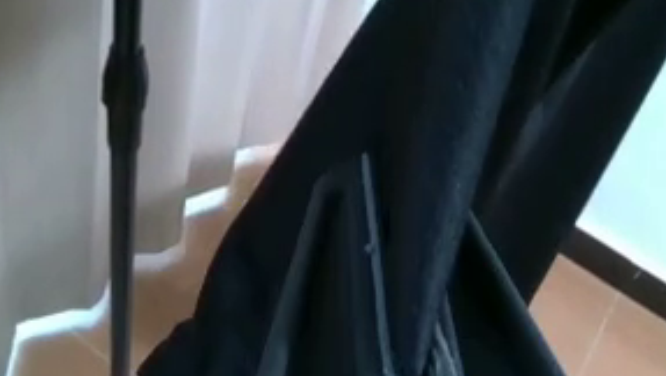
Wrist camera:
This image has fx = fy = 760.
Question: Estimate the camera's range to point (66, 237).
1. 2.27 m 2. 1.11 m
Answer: 2. 1.11 m

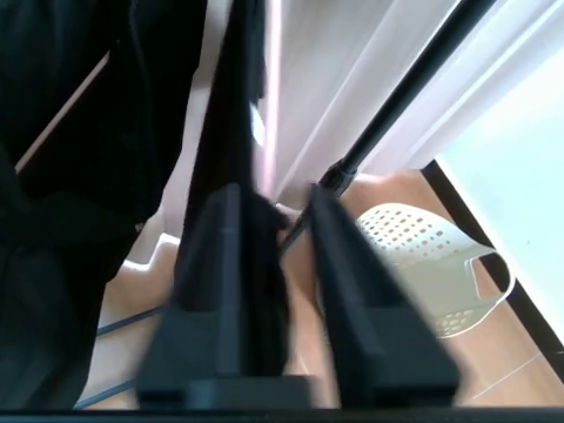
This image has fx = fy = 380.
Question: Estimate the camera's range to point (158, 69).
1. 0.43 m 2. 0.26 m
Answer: 2. 0.26 m

